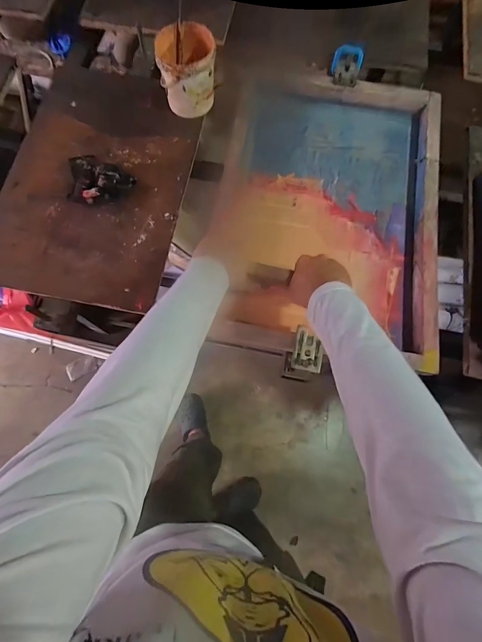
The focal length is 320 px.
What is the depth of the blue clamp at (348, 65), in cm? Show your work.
Opposite edges: (352, 44), (340, 85)
True size ≈ 10.3 cm
Size in the image = sqrt((352 - 340)^2 + (85 - 44)^2) = 43 px
Depth = focal length * true size / size in the image = 320 * 10.3 / 43 = 76.7 cm
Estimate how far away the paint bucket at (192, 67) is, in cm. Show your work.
Opposite edges: (184, 21), (184, 118)
True size ≈ 21.9 cm
Size in the image = 118 - 21 = 97 px
Depth = focal length * true size / size in the image = 320 * 21.9 / 97 = 72.2 cm
